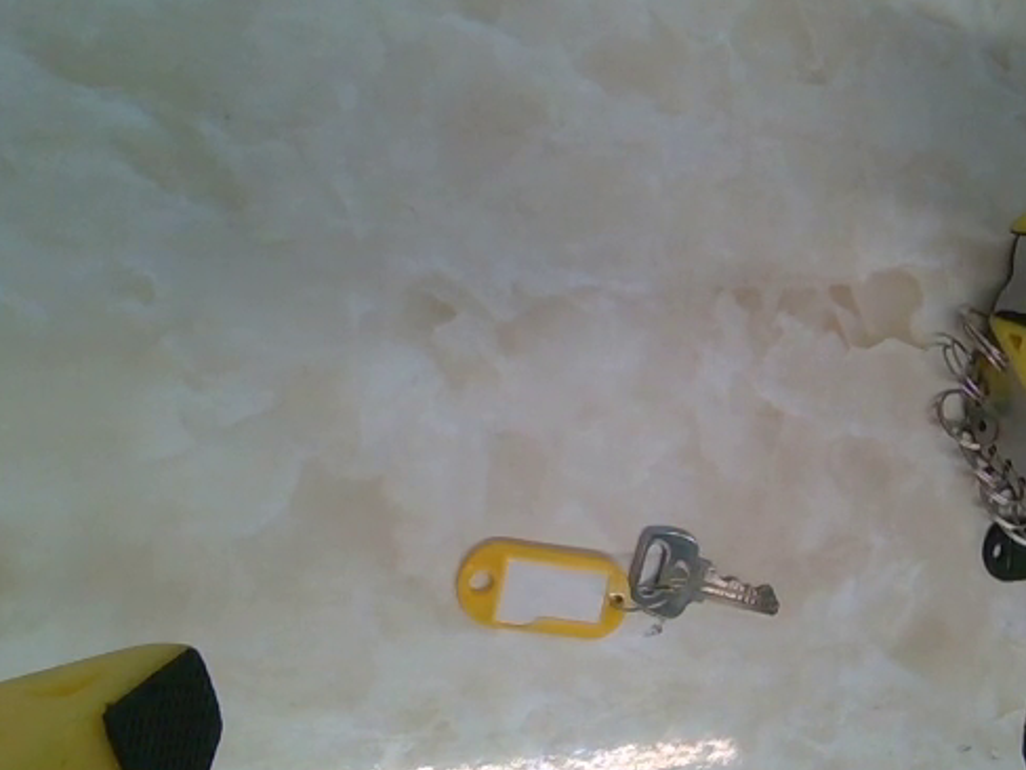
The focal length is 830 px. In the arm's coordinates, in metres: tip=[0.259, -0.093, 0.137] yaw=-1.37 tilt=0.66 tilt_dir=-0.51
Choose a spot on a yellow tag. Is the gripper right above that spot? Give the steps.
Yellow tag: pixel (522, 585)
Where the gripper would land: (389, 542)
Error right in the image: about 0.034 m
Error up in the image: about -0.014 m
Image right, in the arm's axes = (cos(yaw), sin(yaw)) = (cos(-1.37), sin(-1.37)) = (0.199, -0.980)
Image up, in the arm's axes = (-sin(yaw), cos(yaw)) = (0.980, 0.199)
Move = error right * image right + error up * image up = 0.034 * (0.199, -0.980) + (-0.014) * (0.980, 0.199) = (-0.007, -0.036) m
Goal = tip + move = (0.259, -0.093) + (-0.007, -0.036) = (0.252, -0.129) m
Length of the move = sqrt((-0.007)^2 + (-0.036)^2) = 0.037 m
Lined up (within 0.02 m)? 0.037 >= 0.02, so no
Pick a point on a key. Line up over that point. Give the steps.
Key: pixel (684, 579)
Where the gripper would land: (389, 542)
Error right in the image: about 0.084 m
Error up in the image: about -0.016 m
Image right, in the arm's axes = (cos(yaw), sin(yaw)) = (cos(-1.37), sin(-1.37)) = (0.199, -0.980)
Image up, in the arm's axes = (-sin(yaw), cos(yaw)) = (0.980, 0.199)
Move = error right * image right + error up * image up = 0.084 * (0.199, -0.980) + (-0.016) * (0.980, 0.199) = (0.001, -0.086) m
Goal = tip + move = (0.259, -0.093) + (0.001, -0.086) = (0.260, -0.179) m
Length of the move = sqrt(0.001^2 + (-0.086)^2) = 0.086 m
Lined up already (within 0.02 m)? 0.086 >= 0.02, so no
